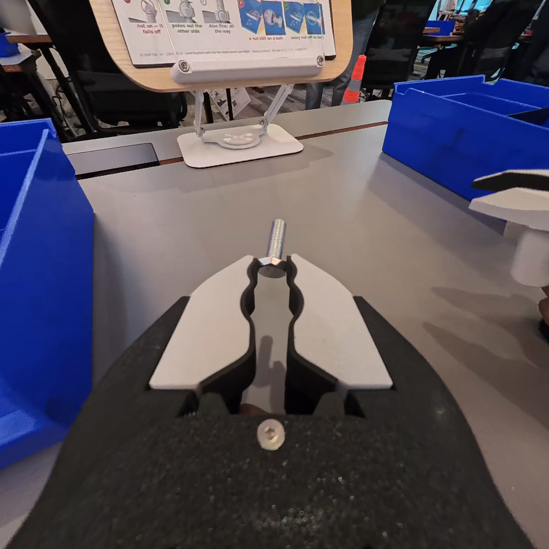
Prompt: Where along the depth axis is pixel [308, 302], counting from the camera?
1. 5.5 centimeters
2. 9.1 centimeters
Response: 2. 9.1 centimeters

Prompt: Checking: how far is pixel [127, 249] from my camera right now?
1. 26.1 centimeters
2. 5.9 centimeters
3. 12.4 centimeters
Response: 1. 26.1 centimeters

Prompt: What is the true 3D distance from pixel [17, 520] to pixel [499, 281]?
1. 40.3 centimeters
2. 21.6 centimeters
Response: 1. 40.3 centimeters

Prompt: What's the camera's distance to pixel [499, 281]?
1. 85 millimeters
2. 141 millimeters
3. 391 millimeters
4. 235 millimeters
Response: 4. 235 millimeters

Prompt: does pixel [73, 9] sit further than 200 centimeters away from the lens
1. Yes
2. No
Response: 2. No

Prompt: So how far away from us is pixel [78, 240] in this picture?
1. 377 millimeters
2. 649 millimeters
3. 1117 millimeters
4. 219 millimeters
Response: 4. 219 millimeters

